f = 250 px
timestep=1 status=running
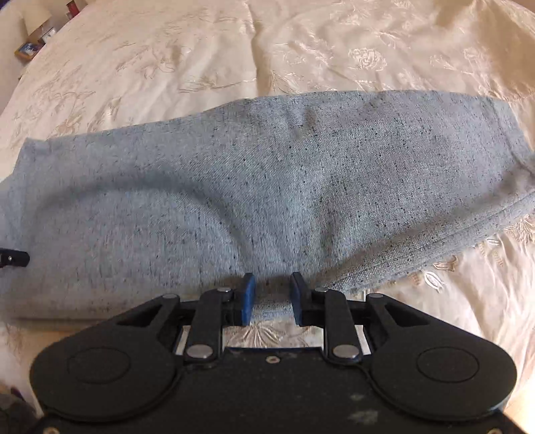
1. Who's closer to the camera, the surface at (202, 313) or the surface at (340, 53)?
surface at (202, 313)
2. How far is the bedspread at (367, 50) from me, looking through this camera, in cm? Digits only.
21.2
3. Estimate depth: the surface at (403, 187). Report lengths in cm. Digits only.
13.4
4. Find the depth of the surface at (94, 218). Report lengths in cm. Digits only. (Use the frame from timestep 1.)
14.5
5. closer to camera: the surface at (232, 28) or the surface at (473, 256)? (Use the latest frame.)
surface at (473, 256)
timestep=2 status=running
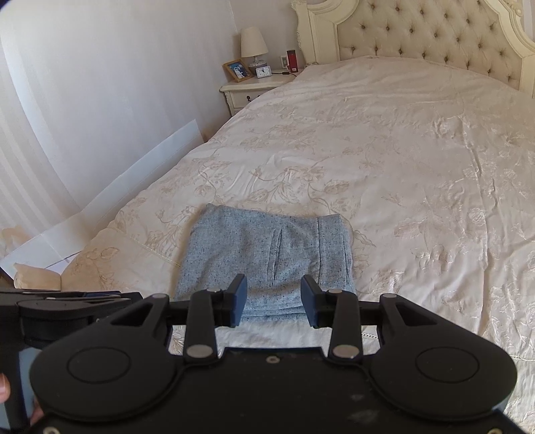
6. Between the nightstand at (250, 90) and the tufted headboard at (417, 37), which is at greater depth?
nightstand
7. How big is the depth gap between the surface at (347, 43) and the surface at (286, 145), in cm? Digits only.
62.8
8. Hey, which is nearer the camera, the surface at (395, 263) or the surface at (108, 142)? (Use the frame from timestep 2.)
surface at (395, 263)
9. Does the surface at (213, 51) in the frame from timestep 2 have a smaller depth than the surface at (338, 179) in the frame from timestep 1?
Nope
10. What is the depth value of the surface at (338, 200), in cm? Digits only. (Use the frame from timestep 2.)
51.8
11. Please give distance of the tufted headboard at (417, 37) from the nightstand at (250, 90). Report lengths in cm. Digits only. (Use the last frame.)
122.3
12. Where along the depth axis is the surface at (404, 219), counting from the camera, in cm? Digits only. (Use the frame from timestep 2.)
45.1
